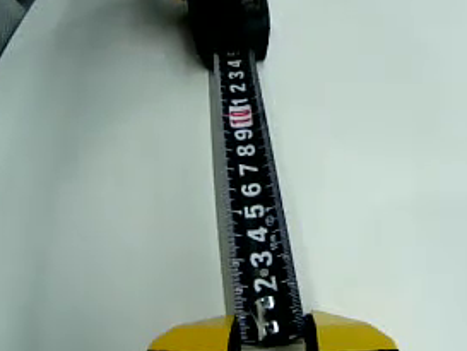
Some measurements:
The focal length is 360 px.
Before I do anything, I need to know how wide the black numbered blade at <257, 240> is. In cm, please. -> 2.2 centimetres
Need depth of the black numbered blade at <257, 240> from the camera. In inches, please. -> 5.1 inches
